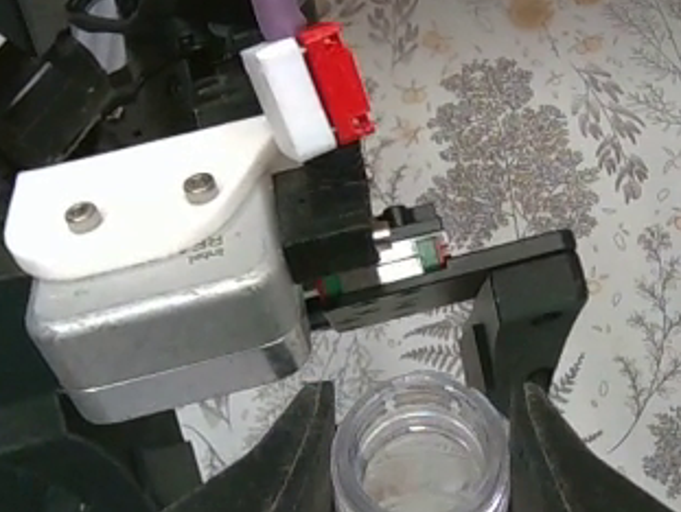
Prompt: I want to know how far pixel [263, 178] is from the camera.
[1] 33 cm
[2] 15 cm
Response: 2

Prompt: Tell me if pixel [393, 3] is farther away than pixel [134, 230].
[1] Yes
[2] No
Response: 1

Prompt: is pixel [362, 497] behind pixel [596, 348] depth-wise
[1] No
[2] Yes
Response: 1

